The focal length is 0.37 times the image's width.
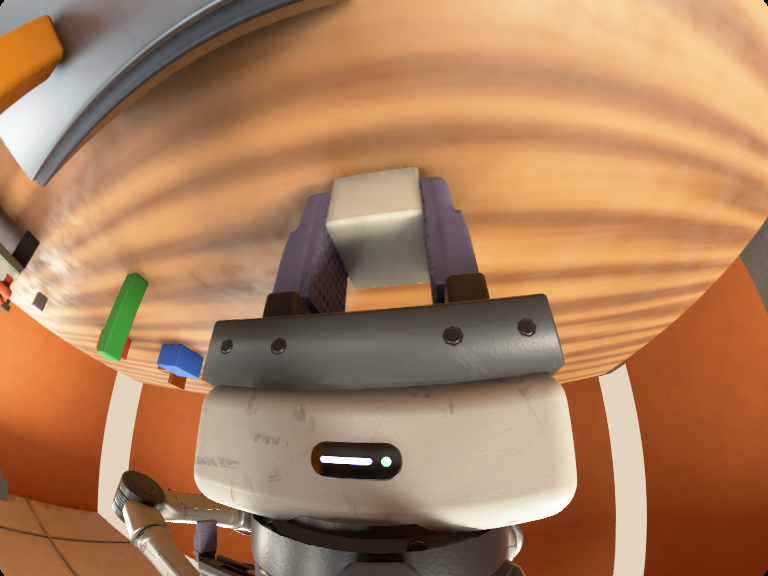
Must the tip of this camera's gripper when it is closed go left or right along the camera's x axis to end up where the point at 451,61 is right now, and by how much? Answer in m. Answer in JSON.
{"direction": "right", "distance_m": 0.025}

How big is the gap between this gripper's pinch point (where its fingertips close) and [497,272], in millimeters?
97

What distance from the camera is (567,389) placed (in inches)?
134.09

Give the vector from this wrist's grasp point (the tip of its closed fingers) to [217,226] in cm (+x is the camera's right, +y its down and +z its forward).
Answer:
(-9.5, -0.3, 1.8)

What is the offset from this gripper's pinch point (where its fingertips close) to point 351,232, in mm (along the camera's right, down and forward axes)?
(-11, 11, -19)

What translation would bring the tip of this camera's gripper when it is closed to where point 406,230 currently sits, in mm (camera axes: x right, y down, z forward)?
(10, 10, -20)

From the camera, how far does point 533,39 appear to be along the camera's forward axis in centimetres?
6.5

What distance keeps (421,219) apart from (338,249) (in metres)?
0.04

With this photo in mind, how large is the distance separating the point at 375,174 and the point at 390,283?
0.05 metres

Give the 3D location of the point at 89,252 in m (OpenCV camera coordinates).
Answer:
(-0.255, -0.031, 0.153)

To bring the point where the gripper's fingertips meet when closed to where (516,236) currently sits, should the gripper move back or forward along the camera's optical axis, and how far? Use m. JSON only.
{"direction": "forward", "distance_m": 0.025}

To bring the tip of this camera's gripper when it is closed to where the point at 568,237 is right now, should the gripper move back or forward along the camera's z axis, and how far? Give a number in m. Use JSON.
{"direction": "forward", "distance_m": 0.023}

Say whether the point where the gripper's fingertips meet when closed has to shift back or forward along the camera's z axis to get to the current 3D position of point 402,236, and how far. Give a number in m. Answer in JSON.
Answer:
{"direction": "back", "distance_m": 0.017}

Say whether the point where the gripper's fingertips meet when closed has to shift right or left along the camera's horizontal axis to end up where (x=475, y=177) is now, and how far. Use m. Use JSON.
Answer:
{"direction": "right", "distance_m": 0.043}

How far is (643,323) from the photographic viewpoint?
0.26m

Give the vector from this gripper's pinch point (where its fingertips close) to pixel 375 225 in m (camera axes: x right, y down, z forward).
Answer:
(-0.002, 0.009, -0.022)

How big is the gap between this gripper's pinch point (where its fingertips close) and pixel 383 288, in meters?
0.08

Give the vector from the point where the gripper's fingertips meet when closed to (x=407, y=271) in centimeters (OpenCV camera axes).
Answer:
(1.2, 2.5, 0.1)

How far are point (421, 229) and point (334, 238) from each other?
0.03 meters

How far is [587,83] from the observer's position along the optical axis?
0.07 m
